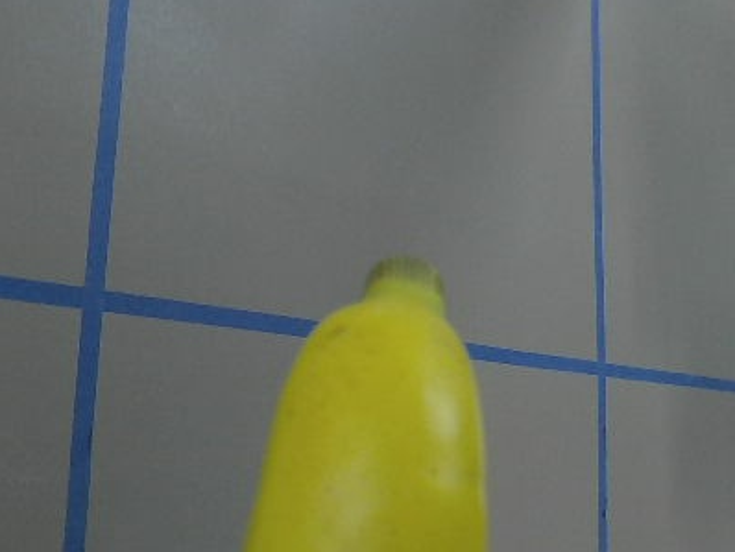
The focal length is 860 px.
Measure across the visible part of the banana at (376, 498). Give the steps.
Real size ~ 3.3 cm
Edge pixels: (259, 490), (484, 507)
Size in the image = sqrt((484 - 259)**2 + (507 - 490)**2) = 226 px
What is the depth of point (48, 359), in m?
0.389
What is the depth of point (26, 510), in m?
0.376
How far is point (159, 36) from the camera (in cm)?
44.1
